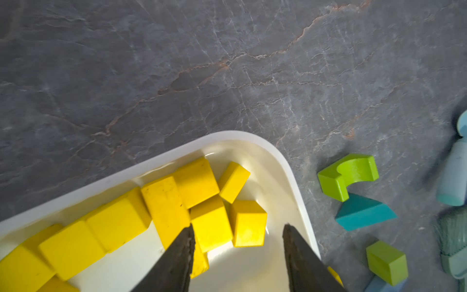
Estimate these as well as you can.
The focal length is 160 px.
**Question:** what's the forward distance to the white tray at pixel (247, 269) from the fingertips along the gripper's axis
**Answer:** around 0.040 metres

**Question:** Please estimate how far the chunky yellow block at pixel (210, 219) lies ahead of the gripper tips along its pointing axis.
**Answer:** around 0.035 metres

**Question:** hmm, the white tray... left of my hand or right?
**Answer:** right

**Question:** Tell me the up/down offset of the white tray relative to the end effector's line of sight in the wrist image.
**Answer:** 0.108 metres down

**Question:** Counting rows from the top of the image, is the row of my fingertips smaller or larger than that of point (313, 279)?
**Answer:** smaller

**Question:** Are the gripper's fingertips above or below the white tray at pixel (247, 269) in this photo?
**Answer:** above

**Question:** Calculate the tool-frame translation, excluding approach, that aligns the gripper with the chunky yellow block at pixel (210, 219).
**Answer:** 0.022 metres to the left and 0.029 metres down

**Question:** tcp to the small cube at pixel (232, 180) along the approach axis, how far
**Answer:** around 0.052 metres

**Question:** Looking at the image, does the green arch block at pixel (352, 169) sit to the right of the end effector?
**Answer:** yes

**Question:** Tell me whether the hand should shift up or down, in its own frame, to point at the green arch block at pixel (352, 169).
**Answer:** down

